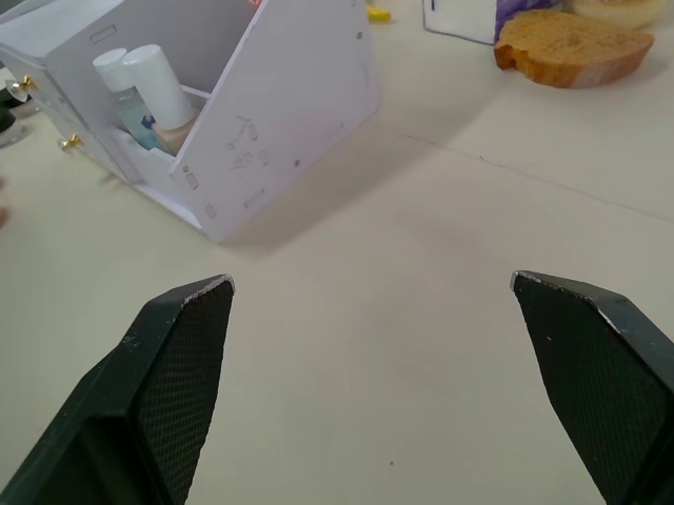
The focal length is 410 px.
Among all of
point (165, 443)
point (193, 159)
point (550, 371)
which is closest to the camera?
point (165, 443)

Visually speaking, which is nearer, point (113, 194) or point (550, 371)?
point (550, 371)

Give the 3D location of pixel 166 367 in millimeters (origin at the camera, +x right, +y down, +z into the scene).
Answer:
(-27, 19, 64)

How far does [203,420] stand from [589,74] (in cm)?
37.6

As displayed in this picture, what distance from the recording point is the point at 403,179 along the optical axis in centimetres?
30.6

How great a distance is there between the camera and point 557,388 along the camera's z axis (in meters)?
0.084

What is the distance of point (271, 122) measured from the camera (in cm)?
29.0

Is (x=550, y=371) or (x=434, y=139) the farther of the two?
(x=434, y=139)

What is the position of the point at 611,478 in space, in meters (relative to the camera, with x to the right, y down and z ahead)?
(0.045, 0.038, 0.068)

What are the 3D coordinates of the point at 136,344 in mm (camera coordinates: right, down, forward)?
(-32, 15, 65)

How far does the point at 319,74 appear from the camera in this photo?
0.995 ft

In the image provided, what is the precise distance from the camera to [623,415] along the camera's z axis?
64mm

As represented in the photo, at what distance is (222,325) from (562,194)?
24.6 cm

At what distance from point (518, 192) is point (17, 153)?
1.732ft

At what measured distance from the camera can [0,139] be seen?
48.3 cm

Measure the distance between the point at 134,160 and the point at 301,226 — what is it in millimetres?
141

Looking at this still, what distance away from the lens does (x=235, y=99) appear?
26.1 cm

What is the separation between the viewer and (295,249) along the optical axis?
0.281 m

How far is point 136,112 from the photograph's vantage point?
0.908ft

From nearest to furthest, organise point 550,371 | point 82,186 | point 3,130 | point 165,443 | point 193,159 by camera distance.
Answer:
point 165,443 < point 550,371 < point 193,159 < point 82,186 < point 3,130

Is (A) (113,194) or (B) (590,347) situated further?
(A) (113,194)

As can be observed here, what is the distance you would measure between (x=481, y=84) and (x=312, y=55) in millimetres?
165

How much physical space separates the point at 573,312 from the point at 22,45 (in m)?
0.387
